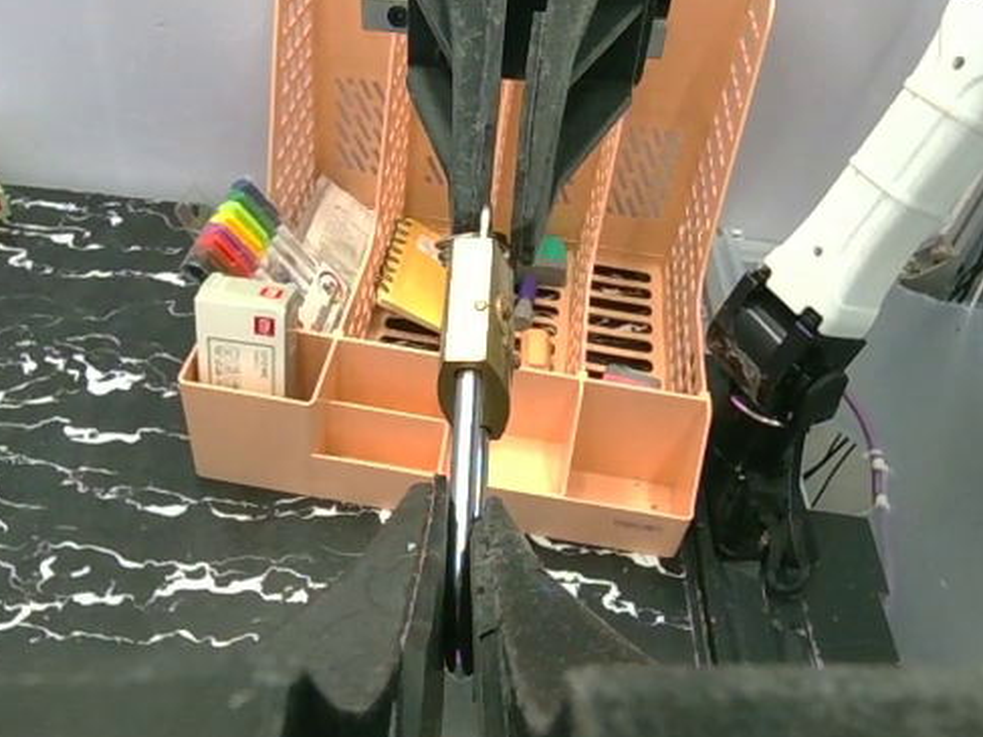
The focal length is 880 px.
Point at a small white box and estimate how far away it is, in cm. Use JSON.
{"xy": [245, 309], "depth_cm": 51.5}
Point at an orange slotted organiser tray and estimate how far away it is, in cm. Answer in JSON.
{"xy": [596, 455], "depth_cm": 59.8}
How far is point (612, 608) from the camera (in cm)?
54.8
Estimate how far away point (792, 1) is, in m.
0.699
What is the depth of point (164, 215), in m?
0.788
